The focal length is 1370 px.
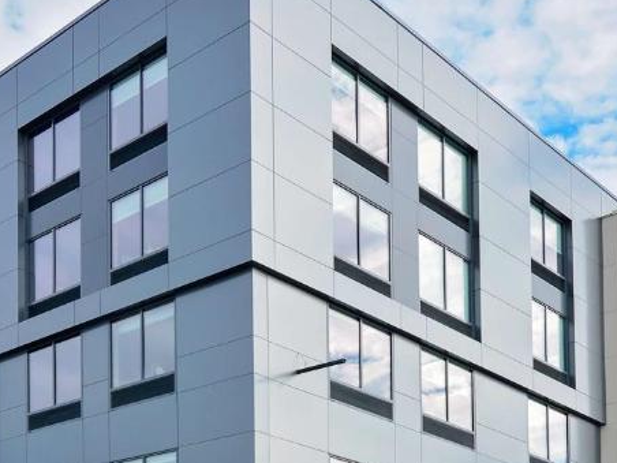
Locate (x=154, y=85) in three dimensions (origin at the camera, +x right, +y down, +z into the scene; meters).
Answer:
(-3.71, -3.52, 33.15)

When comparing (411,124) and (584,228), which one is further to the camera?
(584,228)

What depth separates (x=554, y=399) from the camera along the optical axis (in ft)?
135

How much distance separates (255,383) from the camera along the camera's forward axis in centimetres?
2901

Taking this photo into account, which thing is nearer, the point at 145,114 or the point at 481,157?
the point at 145,114

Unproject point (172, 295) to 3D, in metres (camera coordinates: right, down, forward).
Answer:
(-3.12, 1.47, 31.36)

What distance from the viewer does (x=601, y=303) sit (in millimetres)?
45015

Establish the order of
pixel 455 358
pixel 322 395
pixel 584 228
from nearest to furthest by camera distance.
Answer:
pixel 322 395 → pixel 455 358 → pixel 584 228

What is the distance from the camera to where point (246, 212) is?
2971 centimetres

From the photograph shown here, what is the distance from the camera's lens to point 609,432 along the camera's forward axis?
43.7 metres

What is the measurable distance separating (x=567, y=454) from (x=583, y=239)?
7170mm

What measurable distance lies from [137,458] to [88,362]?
3178 millimetres

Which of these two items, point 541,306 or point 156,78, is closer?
point 156,78

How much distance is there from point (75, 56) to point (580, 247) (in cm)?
1806

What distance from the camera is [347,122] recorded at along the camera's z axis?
33.8 metres

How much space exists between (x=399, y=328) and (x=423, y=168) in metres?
5.09

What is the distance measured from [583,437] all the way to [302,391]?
15.7m

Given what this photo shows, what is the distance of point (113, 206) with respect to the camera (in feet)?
111

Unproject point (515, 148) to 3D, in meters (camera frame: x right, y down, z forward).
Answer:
(6.15, -2.46, 41.31)

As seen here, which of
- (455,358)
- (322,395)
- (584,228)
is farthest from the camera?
(584,228)

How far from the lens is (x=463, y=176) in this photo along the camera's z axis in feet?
127

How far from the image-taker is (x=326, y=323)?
3166 cm

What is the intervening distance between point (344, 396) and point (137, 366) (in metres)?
4.94
